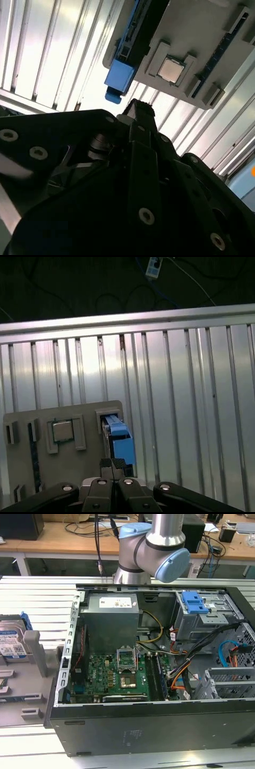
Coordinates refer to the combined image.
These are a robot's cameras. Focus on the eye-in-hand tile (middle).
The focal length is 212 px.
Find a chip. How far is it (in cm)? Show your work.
Location: (61, 431)
Edge pixels: (61, 421), (63, 441)
Apparent span = sqrt((63 - 61)^2 + (441 - 421)^2) = 20 px
Real span ≈ 3.3 cm
Distance = focal length * real span / apparent span = 212 * 3.3 / 20 = 35.0 cm
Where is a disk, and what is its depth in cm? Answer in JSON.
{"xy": [119, 435], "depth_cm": 21.7}
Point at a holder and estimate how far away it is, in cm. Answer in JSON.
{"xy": [64, 467], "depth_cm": 36.3}
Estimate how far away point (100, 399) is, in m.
0.377
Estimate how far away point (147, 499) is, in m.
0.094
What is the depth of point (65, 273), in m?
1.214
